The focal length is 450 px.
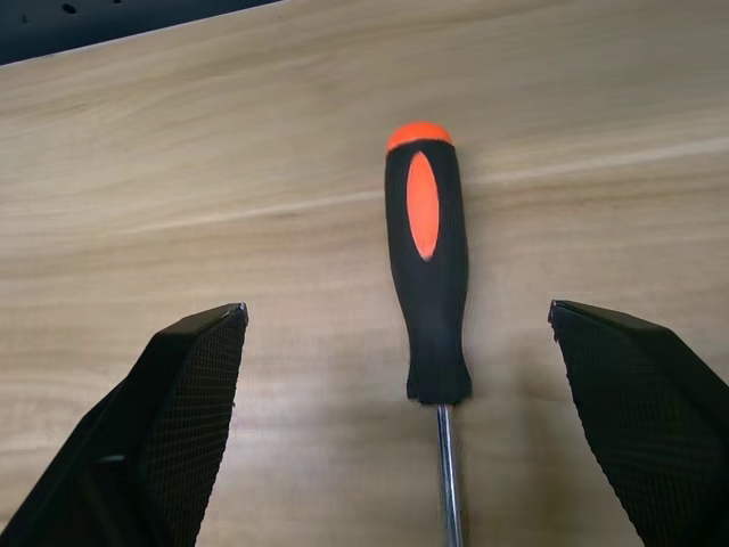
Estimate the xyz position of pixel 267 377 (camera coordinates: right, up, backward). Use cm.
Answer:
(-3.7, -3.8, -16.9)

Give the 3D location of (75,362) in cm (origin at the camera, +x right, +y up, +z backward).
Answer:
(-12.4, -3.7, -19.0)

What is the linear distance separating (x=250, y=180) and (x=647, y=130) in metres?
0.158

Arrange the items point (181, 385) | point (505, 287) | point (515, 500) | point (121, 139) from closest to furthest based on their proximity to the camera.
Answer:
point (181, 385) < point (515, 500) < point (505, 287) < point (121, 139)

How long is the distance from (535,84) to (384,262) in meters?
0.093

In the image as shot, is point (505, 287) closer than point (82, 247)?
Yes

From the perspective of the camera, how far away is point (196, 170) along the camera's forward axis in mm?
205

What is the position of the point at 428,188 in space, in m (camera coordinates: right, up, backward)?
(0.021, 0.029, -0.149)

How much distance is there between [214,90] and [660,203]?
195 millimetres

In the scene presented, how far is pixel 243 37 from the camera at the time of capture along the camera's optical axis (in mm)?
217

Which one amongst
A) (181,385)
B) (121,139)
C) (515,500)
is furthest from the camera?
(121,139)

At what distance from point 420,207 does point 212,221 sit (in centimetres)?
9.7

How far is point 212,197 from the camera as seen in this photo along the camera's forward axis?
0.198 m

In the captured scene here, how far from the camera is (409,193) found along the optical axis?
15.0 cm

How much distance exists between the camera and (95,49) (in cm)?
23.9

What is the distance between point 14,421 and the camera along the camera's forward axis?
190mm

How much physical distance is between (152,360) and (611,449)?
0.080 meters

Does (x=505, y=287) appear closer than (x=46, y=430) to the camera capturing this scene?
Yes

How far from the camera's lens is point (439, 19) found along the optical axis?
19.3 centimetres

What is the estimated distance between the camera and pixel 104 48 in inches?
9.37

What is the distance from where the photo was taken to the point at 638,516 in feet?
0.238

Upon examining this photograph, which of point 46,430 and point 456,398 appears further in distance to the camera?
point 46,430

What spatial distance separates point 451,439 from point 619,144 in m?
0.122
